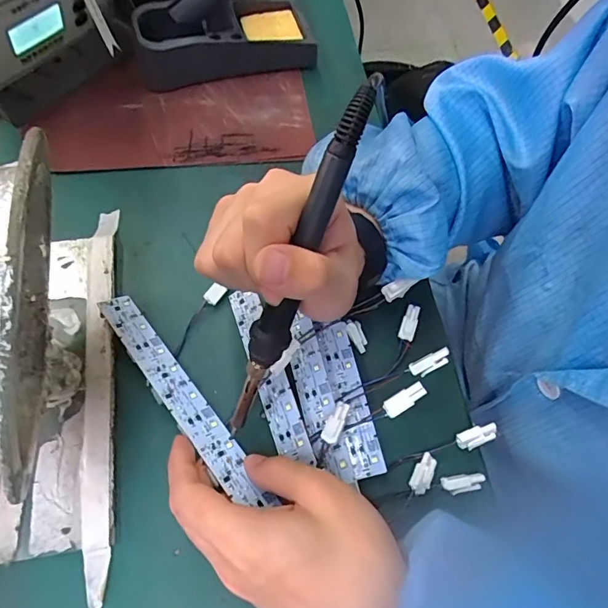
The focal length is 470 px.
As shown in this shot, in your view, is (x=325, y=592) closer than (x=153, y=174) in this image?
Yes

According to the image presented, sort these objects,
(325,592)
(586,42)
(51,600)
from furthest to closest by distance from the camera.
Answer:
1. (586,42)
2. (51,600)
3. (325,592)

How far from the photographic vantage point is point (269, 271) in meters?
0.20

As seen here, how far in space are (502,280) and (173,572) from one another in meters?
0.33

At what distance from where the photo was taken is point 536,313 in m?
0.36

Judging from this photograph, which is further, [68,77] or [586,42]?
[68,77]

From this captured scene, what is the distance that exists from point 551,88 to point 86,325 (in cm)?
37.3

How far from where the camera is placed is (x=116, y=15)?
469 millimetres

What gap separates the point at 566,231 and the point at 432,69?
2.038ft

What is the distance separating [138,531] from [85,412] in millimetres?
82

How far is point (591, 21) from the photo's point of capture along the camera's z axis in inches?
12.76

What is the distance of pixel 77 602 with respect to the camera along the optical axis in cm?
26.4

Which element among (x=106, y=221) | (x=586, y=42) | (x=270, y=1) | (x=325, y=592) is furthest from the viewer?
(x=270, y=1)

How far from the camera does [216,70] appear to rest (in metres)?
0.45

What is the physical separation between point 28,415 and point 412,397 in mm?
226

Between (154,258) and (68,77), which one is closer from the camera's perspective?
(154,258)

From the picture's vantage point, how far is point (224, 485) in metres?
0.27

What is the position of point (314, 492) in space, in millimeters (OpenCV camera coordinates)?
(5, 97, 243)

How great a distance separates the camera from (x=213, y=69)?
0.45 m

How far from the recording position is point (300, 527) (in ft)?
0.73

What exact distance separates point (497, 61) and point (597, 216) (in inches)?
6.40

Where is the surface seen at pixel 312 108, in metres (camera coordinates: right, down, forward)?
(0.008, -0.187, 0.447)

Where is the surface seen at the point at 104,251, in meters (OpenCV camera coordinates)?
(-0.153, -0.040, 0.359)
